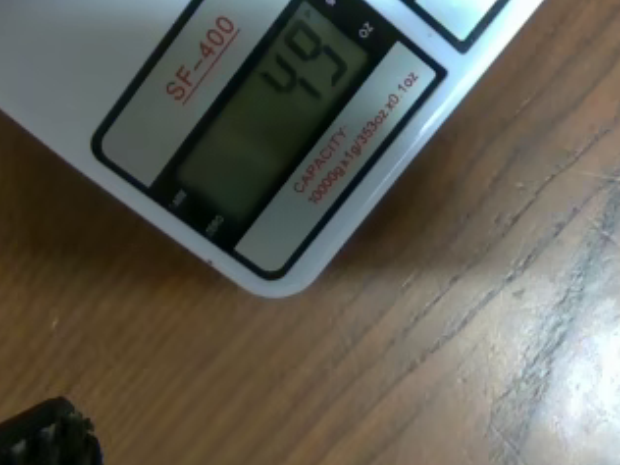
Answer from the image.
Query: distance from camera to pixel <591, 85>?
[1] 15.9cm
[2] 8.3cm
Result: [1]
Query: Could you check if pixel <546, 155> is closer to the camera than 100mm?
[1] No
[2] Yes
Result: [1]
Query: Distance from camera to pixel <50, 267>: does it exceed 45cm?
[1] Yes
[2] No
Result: [2]
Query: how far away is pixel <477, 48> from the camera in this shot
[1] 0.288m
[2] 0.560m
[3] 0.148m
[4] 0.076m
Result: [3]
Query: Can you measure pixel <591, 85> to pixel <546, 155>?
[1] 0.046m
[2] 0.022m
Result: [2]
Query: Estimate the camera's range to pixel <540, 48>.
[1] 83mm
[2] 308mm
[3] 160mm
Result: [3]
